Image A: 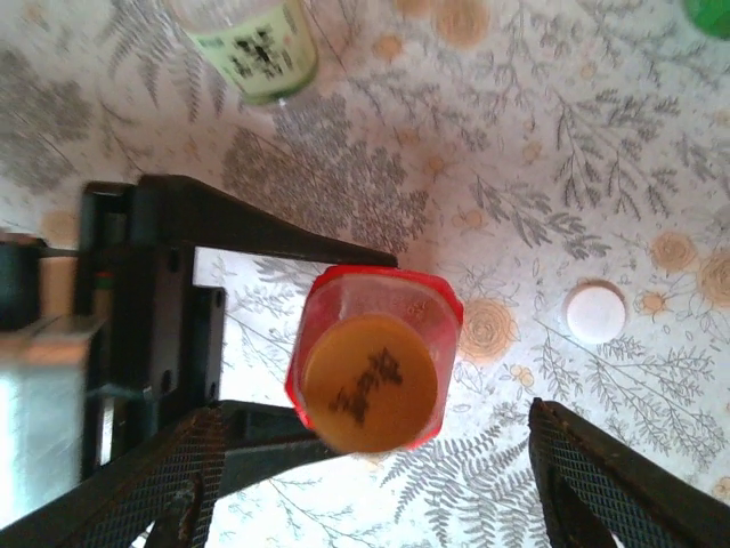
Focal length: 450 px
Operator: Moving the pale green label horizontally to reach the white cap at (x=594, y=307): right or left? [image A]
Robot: Right.
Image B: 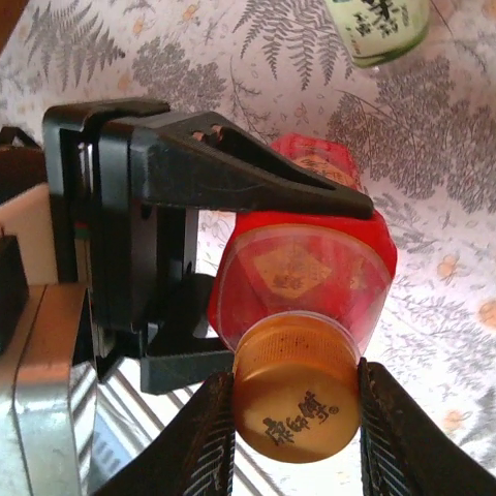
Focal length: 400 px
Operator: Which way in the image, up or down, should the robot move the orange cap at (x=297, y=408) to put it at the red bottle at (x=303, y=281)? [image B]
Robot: Up.
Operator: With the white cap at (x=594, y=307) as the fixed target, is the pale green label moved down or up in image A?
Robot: Down.
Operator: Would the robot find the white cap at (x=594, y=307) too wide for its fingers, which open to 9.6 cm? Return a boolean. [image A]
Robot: False
